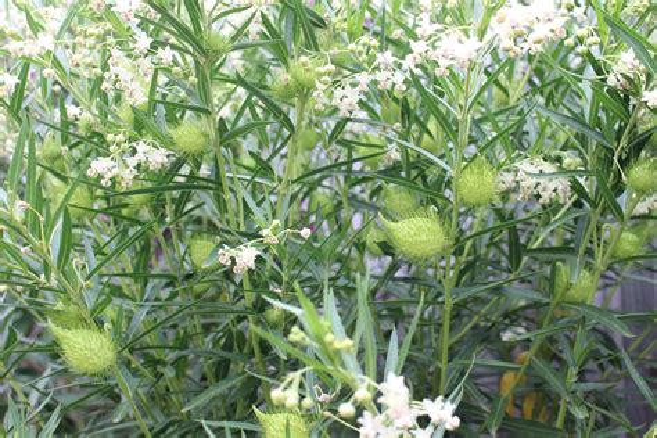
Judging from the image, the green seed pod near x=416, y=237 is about 0.054 metres long.
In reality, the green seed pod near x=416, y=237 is 0.038 metres wide.
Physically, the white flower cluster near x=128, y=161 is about 0.075 metres in length.
